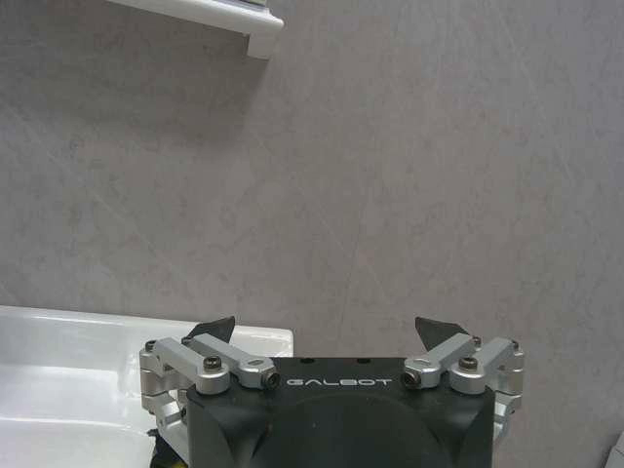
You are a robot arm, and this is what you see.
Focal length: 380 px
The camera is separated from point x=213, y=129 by 0.473 m.
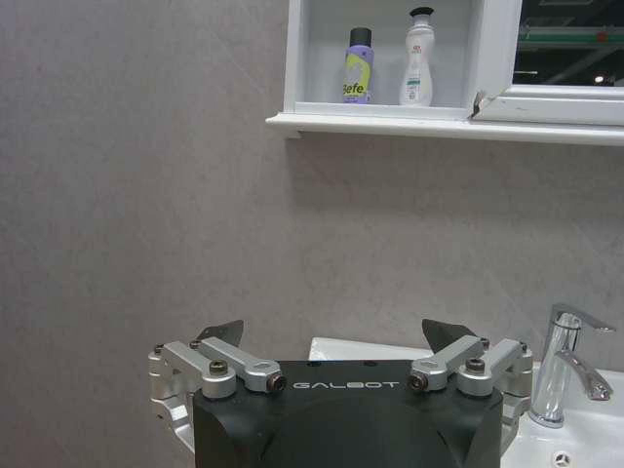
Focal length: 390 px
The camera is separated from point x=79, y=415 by 0.791 m.
